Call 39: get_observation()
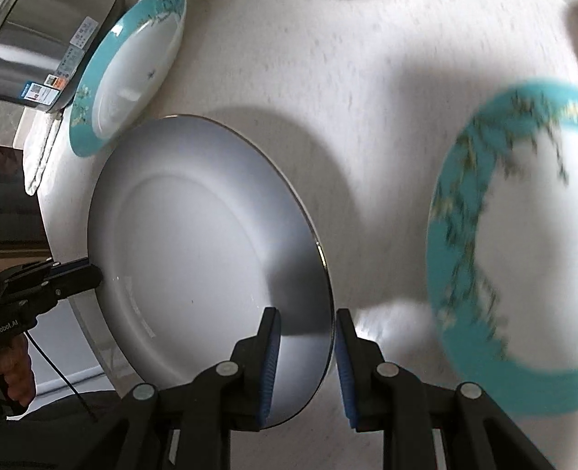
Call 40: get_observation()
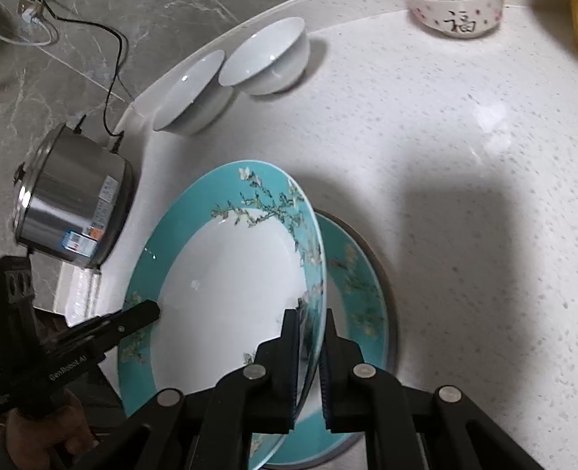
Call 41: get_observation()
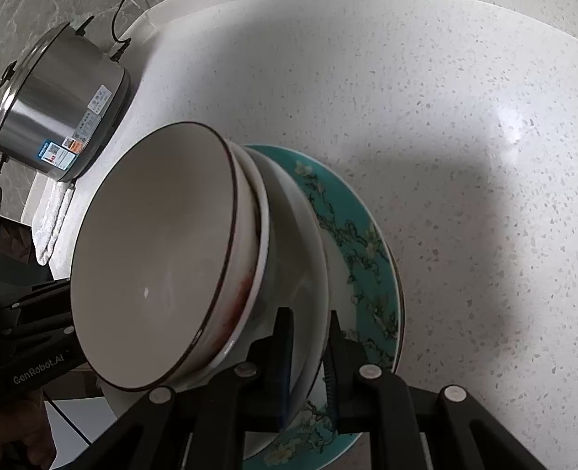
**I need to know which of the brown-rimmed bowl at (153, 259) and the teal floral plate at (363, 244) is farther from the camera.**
The brown-rimmed bowl is further away.

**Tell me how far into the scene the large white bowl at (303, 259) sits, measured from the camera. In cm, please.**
Roughly 11.1 centimetres.

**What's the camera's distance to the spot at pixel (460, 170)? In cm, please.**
Maybe 15.2 centimetres.

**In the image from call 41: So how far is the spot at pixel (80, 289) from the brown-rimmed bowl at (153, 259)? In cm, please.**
4.9 centimetres

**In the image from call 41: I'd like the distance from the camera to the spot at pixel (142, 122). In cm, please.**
Somewhere near 33.5 centimetres.

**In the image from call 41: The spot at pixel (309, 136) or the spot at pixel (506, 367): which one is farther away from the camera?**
the spot at pixel (309, 136)

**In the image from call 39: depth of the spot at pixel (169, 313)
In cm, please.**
16.9 centimetres, roughly.

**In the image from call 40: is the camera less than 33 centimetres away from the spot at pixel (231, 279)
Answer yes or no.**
yes

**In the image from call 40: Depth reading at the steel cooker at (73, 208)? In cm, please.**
Maybe 36.5 centimetres.

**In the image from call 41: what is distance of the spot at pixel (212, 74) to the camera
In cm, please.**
29.7 centimetres, roughly.

